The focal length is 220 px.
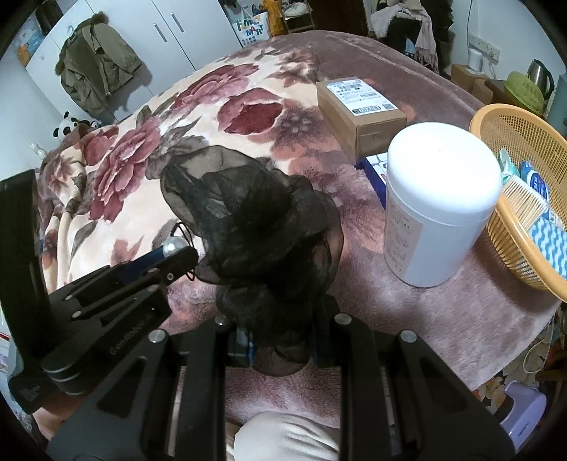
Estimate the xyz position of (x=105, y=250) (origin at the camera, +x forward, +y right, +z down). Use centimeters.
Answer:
(44.7, -46.9, 6.5)

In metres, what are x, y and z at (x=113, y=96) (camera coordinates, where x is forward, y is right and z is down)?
(1.109, -1.303, -1.018)

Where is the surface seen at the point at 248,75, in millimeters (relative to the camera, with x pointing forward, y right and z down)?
(609, -106, -512)

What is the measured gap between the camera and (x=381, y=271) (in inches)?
8.83

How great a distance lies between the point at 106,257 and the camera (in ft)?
1.393

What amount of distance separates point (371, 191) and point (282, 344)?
25.7 centimetres

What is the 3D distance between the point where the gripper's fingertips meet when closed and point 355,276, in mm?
134

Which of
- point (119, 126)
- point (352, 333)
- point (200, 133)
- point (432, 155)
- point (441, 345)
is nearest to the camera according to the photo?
point (352, 333)

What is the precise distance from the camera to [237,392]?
20.7cm

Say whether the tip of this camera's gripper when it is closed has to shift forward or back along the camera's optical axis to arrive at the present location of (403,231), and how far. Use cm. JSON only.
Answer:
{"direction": "forward", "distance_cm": 2.7}

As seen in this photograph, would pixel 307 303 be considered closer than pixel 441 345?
Yes

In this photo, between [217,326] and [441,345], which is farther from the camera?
[441,345]

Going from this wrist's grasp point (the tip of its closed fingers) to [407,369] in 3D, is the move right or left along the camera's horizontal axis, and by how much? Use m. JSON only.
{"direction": "right", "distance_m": 0.039}

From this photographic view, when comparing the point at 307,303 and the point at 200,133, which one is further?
the point at 200,133

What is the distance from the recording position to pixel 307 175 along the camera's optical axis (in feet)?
1.027

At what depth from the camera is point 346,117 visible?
10.71 inches

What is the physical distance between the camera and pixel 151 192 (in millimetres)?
488

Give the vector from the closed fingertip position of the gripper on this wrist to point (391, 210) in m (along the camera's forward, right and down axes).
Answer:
(0.036, 0.092, -0.049)

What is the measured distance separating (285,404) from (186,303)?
0.690ft

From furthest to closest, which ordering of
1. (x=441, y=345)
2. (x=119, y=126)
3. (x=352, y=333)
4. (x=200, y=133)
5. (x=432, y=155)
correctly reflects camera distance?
1. (x=119, y=126)
2. (x=200, y=133)
3. (x=441, y=345)
4. (x=432, y=155)
5. (x=352, y=333)

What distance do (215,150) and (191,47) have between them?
5.715 ft

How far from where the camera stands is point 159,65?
110.6 centimetres

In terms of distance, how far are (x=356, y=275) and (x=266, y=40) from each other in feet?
4.138

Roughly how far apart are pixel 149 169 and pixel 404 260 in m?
0.662

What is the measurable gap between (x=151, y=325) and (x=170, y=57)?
1.793 meters

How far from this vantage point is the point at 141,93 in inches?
47.81

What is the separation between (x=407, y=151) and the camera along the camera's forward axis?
131 mm
